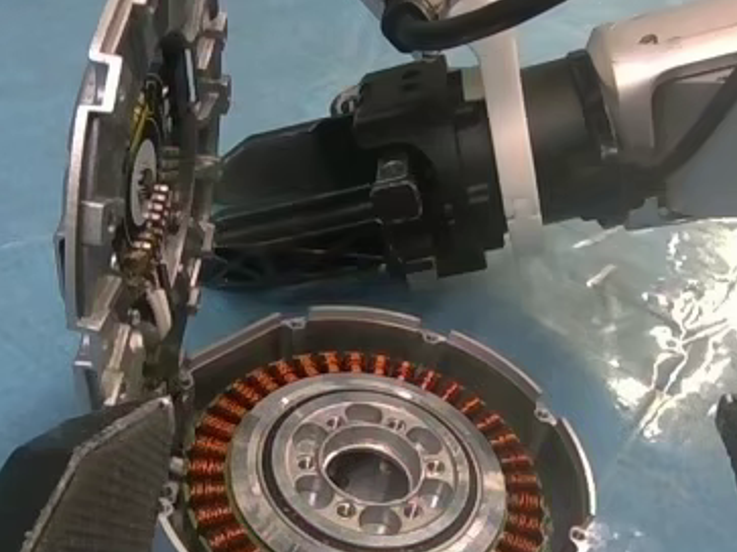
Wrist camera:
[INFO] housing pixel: column 378, row 490
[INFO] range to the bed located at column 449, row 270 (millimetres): bed not found
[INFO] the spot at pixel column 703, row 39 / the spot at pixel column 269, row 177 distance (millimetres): 126
